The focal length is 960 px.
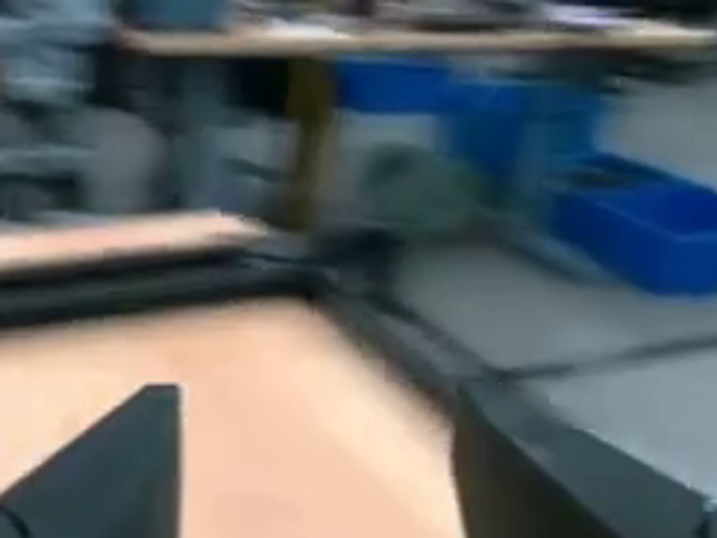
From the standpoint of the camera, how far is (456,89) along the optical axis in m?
3.649

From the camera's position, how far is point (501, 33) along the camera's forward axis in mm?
2647

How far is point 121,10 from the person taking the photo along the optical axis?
7.133ft

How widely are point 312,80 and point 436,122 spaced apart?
4.232 ft

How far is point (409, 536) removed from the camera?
46.5 centimetres

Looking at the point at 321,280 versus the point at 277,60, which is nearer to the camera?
the point at 321,280

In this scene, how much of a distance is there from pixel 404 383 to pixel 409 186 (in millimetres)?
2590

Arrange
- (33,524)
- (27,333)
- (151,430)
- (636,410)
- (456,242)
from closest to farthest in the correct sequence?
(33,524) < (151,430) < (27,333) < (636,410) < (456,242)

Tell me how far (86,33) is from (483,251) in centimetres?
162.7

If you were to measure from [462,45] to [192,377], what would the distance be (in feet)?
6.895

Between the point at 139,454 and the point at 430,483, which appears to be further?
the point at 430,483

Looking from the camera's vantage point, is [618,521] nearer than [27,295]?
Yes

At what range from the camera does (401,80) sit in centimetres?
398.1

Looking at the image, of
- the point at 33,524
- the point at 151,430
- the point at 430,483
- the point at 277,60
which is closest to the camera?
the point at 33,524

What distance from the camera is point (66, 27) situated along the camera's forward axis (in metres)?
2.046

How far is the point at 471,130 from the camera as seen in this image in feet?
11.251

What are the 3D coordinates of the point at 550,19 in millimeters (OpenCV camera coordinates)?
(540, -721, 2827)

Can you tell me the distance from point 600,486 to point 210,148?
2.624 m

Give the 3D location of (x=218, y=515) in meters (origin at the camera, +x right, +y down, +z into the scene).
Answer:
(-0.069, 0.120, 0.460)

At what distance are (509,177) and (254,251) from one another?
2.700 m

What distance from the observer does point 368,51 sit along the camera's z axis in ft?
7.757

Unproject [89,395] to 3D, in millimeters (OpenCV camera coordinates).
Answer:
(-159, 74, 544)

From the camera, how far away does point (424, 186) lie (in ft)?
10.442
